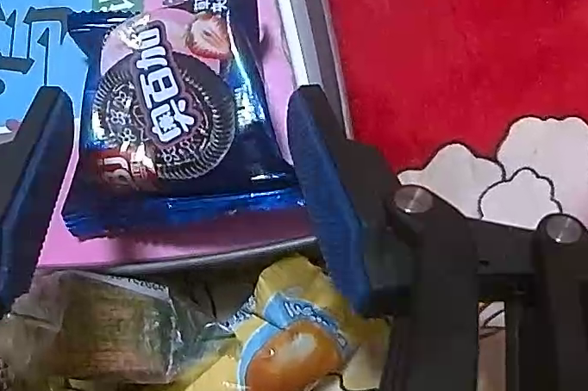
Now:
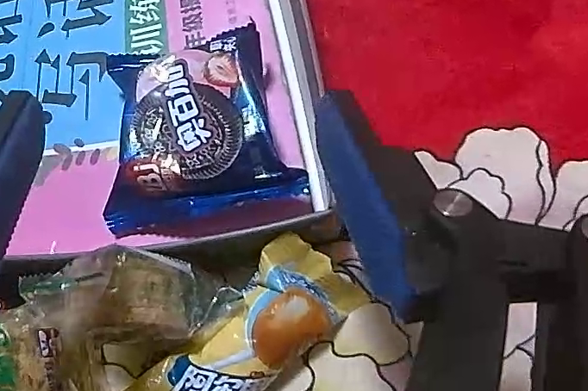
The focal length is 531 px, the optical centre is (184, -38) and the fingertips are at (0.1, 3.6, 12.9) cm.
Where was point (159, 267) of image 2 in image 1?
[127, 298]
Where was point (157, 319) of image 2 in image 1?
[126, 365]
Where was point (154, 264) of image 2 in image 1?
[122, 294]
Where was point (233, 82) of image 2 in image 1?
[223, 53]
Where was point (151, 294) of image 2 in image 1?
[118, 334]
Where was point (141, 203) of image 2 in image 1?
[108, 203]
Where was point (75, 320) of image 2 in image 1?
[27, 358]
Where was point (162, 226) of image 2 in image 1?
[133, 232]
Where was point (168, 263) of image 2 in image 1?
[140, 289]
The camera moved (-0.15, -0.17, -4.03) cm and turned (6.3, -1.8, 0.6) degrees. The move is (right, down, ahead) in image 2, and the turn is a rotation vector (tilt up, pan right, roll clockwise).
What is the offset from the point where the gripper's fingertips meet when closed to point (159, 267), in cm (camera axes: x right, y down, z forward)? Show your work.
Match in image 1: (127, 298)
Lens distortion: large, but it has little effect on this depth
Corrected for the turn = (127, 298) rotated by (-6.3, 1.8, -0.6) degrees = (144, 386)
Disparity in y = 386 - 267 = 119 px
Pixels from centre = 386 - (-38) = 424 px
Depth = (focal length * move down - pixels from centre * move ahead) / disparity = (531 * (-0.17) - 424 * (-4.03)) / 119 = (-90.27 - (-1708.72)) / 119 = 1618.45 / 119 = 13.6 cm
Right of the camera: about -0.7 cm
Down from the camera: about 8.9 cm
From the fingertips = (right, down, depth) - fingertips = (-0.7, 8.9, 13.6) - (0.1, 3.6, 12.9) = (-0.8, 5.3, 0.7) cm
Between the fingers? no
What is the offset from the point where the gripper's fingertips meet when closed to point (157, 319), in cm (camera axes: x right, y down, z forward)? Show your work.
Match in image 1: (126, 365)
Lens distortion: too large to triangulate
Depth by eye: about 11.9 cm
Right of the camera: about -0.7 cm
Down from the camera: about 9.6 cm
From the fingertips = (right, down, depth) - fingertips = (-0.7, 9.6, 11.9) - (0.1, 3.6, 12.9) = (-0.8, 6.0, -1.0) cm
Between the fingers? no
